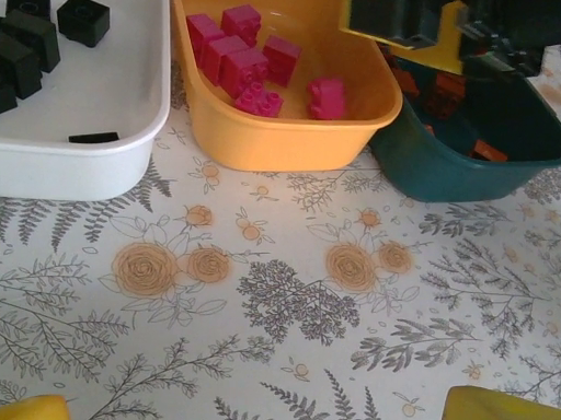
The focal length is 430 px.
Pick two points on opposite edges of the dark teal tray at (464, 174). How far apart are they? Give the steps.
Real span ≈ 16.5 cm
Edge pixels: (378, 163), (560, 122)
Span in the image = √((560 − 378)² + (163 − 122)²) = 187 px
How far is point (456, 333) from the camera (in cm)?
30.8
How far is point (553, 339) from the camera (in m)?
0.329
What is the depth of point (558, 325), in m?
0.338
